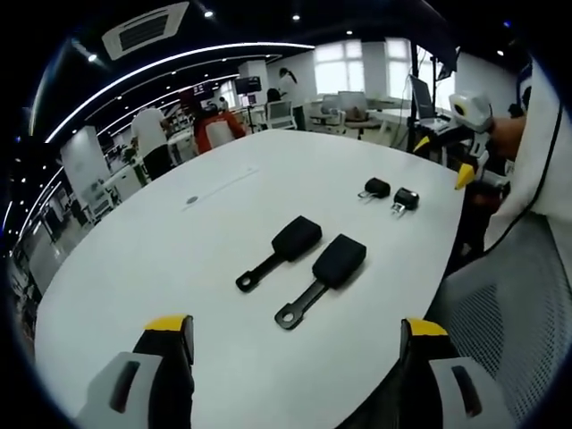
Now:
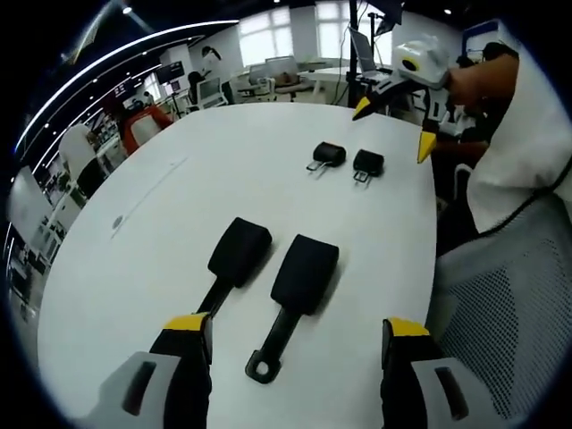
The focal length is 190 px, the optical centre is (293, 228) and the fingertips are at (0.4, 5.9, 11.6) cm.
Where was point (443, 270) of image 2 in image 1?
[446, 285]
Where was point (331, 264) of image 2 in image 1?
[359, 256]
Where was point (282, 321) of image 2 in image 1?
[314, 288]
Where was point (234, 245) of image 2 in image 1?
[295, 232]
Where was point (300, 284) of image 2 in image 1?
[334, 266]
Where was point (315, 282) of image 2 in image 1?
[345, 264]
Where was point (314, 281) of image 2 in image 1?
[345, 263]
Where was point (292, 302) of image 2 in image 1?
[325, 277]
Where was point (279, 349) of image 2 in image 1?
[305, 307]
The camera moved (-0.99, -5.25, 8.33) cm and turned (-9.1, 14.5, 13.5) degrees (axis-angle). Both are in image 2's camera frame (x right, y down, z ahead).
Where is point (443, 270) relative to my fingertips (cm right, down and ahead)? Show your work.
In image 1: (446, 285)
Lens distortion: too large to triangulate
Depth ≈ 17.8 cm
Right of the camera ≈ 18.7 cm
Down from the camera ≈ 5.2 cm
Offset = (right, down, depth) - fingertips = (18.7, 5.2, 17.8) - (0.4, 5.9, 11.6) = (18.3, -0.7, 6.2) cm
Between the fingers? no
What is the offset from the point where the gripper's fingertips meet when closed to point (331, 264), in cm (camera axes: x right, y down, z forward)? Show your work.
In image 1: (359, 256)
Lens distortion: small
Corrected for the turn = (359, 256) rotated by (9.1, -14.5, -13.5) degrees = (310, 215)
Shift in y = 215 - 264 = -49 px
Pixels from centre = 215 - 228 = -13 px
Depth = (focal length · move down - pixels from centre · move ahead) / shift = (190 · (-5.25) - (-13) · 8.33) / (-49) = (-997.5 - (-108.29)) / (-49) = -889.21 / (-49) = 18.1 cm
Right of the camera = (x - centre x) · depth / focal length = (331 - 293) · 18.1 / 190 = 3.6 cm
Down from the camera = (y - centre y) · depth / focal length = (264 - 228) · 18.1 / 190 = 3.4 cm
Offset = (right, down, depth) - fingertips = (3.6, 3.4, 18.1) - (0.4, 5.9, 11.6) = (3.2, -2.5, 6.5) cm
Between the fingers? no
